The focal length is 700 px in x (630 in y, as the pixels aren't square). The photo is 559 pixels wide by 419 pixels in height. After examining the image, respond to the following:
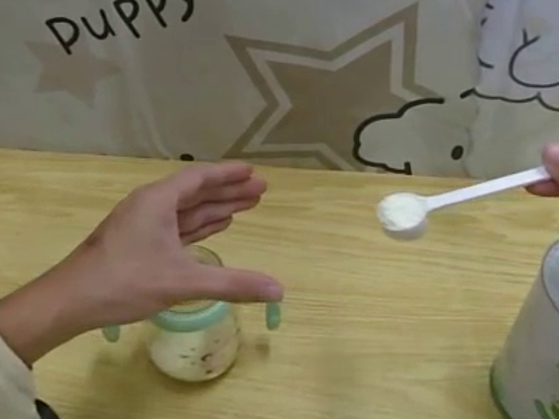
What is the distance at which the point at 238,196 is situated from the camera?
44.0 centimetres

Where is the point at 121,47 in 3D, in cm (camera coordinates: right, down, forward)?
(-14.1, -16.2, 61.4)

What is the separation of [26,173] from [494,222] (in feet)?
1.47

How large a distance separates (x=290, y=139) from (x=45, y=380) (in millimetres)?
315

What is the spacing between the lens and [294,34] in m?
0.59

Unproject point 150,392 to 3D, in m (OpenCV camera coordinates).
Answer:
(-0.093, 0.145, 0.520)

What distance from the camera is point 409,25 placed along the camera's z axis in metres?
0.57

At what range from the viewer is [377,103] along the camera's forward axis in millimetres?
631

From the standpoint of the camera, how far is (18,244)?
2.028ft

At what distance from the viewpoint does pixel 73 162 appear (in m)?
0.70

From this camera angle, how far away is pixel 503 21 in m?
0.57

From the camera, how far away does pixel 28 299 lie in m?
0.35

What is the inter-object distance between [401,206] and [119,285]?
15.6cm

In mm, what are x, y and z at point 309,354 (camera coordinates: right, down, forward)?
(22, 120, 547)

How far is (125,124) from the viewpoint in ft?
2.22
